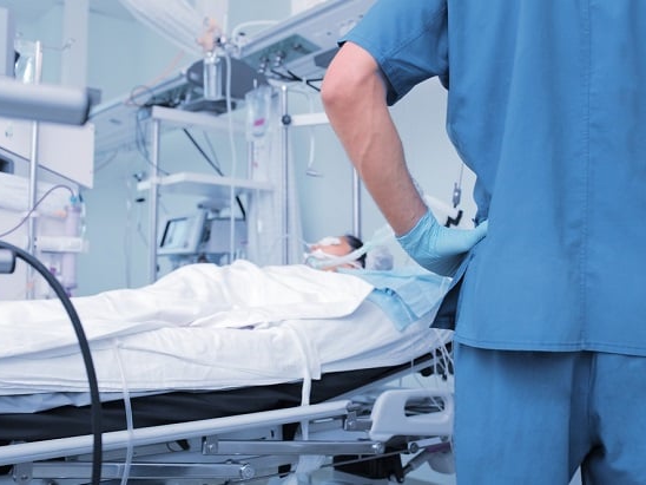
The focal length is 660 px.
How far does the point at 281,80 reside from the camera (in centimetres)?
334

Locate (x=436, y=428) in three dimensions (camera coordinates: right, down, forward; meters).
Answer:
(0.29, 0.47, 1.69)

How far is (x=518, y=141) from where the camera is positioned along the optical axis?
914mm

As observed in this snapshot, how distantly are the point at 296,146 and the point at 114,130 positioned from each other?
1.57 m

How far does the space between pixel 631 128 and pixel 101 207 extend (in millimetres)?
5038

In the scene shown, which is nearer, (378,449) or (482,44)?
(482,44)

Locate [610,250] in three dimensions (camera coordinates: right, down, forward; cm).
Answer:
(37, 1, 87)

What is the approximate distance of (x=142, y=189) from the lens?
10.5 feet

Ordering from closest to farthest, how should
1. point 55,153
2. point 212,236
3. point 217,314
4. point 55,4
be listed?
point 217,314
point 55,153
point 212,236
point 55,4

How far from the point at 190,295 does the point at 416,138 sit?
1.44 m

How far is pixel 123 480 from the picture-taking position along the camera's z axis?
1230mm

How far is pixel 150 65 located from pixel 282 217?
2949 mm

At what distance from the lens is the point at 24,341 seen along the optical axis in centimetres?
119

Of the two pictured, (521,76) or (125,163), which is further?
(125,163)

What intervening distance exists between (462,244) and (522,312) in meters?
0.20

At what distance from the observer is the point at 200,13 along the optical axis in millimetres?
2866

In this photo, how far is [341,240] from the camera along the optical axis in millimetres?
2613

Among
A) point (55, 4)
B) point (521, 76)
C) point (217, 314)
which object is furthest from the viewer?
point (55, 4)

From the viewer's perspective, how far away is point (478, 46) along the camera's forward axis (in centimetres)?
96

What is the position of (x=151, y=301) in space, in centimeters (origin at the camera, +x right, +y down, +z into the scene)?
(-44, 15, 169)

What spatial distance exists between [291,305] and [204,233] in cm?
207

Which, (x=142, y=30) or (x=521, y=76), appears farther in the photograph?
(x=142, y=30)

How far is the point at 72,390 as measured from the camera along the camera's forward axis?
3.98 feet
